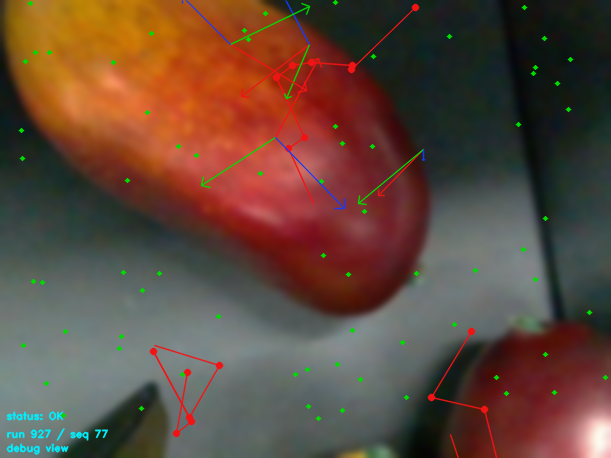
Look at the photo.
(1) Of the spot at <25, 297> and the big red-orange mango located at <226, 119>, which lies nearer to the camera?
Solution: the big red-orange mango located at <226, 119>
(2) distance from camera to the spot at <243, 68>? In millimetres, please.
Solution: around 124 millimetres
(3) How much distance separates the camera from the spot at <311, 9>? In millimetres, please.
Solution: around 188 millimetres
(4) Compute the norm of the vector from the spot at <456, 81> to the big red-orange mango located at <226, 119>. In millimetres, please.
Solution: around 100 millimetres
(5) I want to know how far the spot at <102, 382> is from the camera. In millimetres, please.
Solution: around 161 millimetres
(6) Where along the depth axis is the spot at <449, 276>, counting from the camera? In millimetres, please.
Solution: around 179 millimetres
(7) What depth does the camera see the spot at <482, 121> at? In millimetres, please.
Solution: around 190 millimetres
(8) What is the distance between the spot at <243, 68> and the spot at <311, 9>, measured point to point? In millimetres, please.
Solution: around 75 millimetres
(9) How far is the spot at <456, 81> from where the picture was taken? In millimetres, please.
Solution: around 192 millimetres
